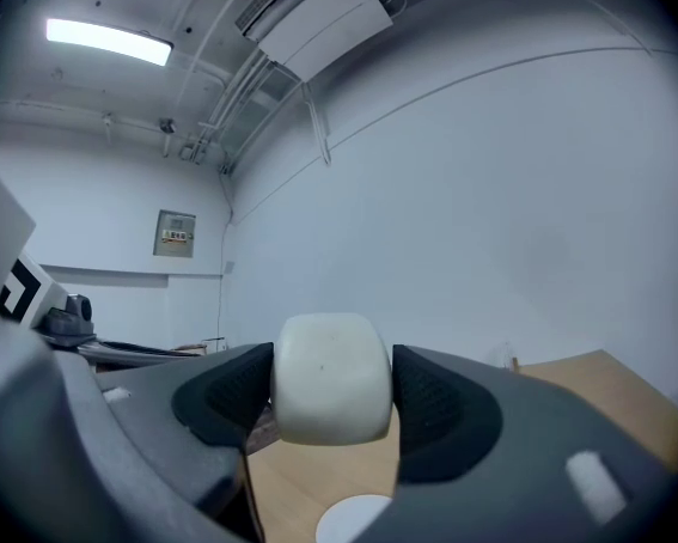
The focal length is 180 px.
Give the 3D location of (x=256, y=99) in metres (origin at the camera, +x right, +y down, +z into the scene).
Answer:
(-0.753, -1.553, 1.159)

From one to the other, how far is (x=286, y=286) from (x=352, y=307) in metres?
0.54

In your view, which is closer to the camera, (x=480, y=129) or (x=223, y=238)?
(x=480, y=129)

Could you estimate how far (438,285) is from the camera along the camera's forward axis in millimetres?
653

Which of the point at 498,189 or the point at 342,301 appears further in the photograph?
the point at 342,301

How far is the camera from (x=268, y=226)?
4.592ft

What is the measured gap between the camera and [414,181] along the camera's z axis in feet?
2.33

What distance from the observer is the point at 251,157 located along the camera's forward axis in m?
1.70

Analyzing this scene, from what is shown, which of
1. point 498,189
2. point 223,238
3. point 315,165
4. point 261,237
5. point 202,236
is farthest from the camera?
point 223,238

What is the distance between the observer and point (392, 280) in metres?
0.77

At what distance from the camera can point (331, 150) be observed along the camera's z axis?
1015 mm

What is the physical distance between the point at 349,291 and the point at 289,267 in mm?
501

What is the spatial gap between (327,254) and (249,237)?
3.333 feet

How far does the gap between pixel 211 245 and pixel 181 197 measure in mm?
648

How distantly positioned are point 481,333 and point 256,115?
2340 millimetres

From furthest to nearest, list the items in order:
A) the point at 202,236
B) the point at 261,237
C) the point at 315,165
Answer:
the point at 202,236 → the point at 261,237 → the point at 315,165

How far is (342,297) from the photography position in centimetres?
92.7

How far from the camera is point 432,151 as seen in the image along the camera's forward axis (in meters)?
0.66

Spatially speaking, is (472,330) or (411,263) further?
(411,263)

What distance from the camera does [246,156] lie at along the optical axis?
170.7 centimetres

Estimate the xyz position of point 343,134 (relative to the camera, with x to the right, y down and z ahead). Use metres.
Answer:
(0.032, -0.851, 0.955)

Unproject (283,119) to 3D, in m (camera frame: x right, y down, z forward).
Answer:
(-0.525, -1.450, 1.359)

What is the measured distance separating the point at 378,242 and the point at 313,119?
40.89 inches
